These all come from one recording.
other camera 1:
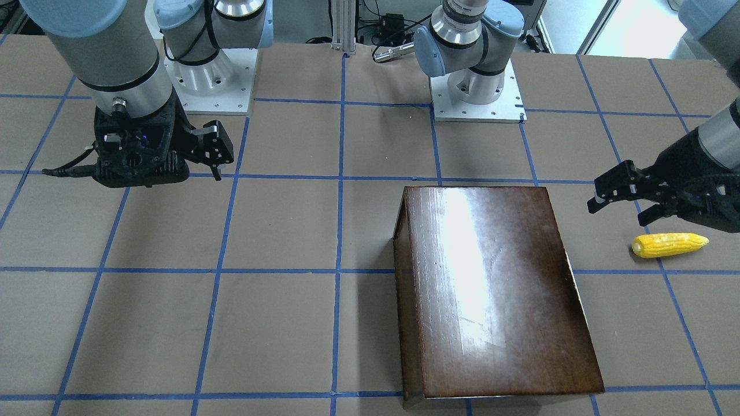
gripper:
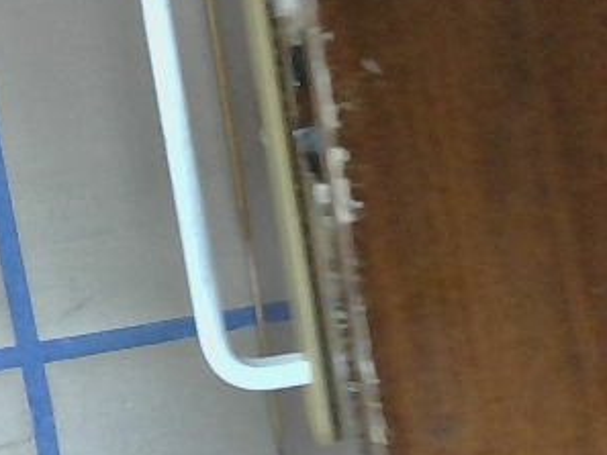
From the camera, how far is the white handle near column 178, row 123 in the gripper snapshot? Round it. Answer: about 11 in
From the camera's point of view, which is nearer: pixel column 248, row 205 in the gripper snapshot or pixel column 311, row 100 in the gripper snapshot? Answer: pixel column 311, row 100 in the gripper snapshot
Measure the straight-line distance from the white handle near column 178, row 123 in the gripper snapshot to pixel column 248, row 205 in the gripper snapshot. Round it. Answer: about 6 in
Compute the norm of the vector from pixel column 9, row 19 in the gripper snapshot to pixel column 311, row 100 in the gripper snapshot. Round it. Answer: about 9 in
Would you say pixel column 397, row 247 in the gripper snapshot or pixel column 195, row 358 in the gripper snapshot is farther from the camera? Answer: pixel column 195, row 358 in the gripper snapshot
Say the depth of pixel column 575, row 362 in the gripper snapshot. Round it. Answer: about 10 in
